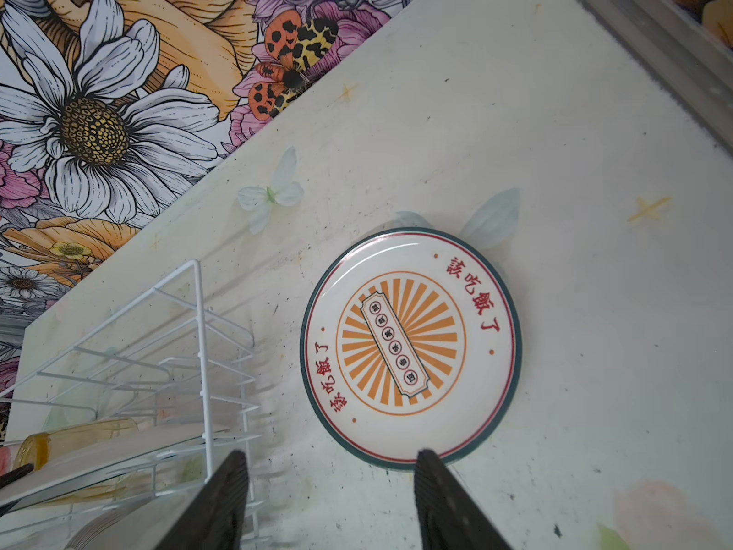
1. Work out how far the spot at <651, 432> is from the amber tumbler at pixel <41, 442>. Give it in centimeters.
Roughly 49.5 centimeters.
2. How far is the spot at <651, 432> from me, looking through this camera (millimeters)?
Roughly 192 millimeters from the viewpoint.
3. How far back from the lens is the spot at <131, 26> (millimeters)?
Approximately 319 millimeters.
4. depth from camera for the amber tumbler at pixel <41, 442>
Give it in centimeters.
Roughly 26.2 centimeters from the viewpoint.
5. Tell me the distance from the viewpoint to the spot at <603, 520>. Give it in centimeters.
18.8 centimeters.
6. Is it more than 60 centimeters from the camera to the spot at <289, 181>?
No
